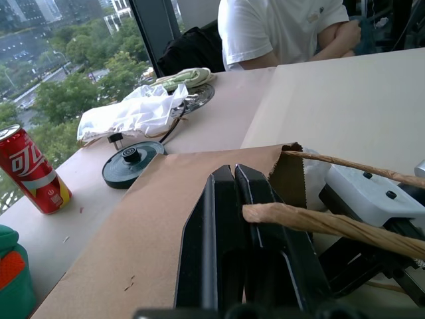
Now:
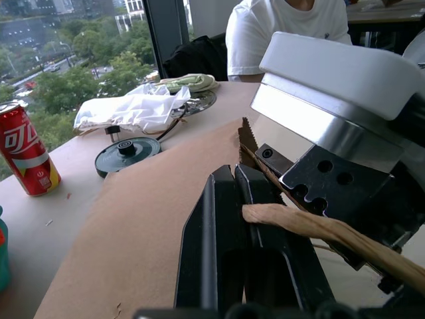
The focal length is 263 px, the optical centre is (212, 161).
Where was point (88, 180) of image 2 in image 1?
[98, 191]
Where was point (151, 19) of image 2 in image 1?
[138, 17]
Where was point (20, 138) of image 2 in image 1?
[25, 160]
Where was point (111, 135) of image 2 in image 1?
[115, 143]
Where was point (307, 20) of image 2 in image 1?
out of view
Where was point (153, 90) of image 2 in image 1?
[150, 91]
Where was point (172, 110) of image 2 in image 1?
[172, 109]
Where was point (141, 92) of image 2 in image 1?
[139, 95]
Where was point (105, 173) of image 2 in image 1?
[114, 182]
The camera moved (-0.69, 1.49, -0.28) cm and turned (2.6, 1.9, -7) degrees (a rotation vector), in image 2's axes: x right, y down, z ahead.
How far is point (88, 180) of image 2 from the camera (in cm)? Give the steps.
Same point in image 1: (98, 191)
Lens distortion: small
Corrected for the turn = (98, 191) rotated by (-2.6, -1.9, 7) degrees = (83, 189)
Disparity in y = 189 - 180 = 9 px, too small to triangulate
Depth by eye: about 42.3 cm
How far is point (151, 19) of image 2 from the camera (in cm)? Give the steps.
Same point in image 1: (138, 17)
Lens distortion: small
Corrected for the turn = (138, 17) rotated by (-2.6, -1.9, 7) degrees = (148, 23)
Disparity in y = 23 - 19 = 4 px, too small to triangulate
Depth by eye: about 110.2 cm
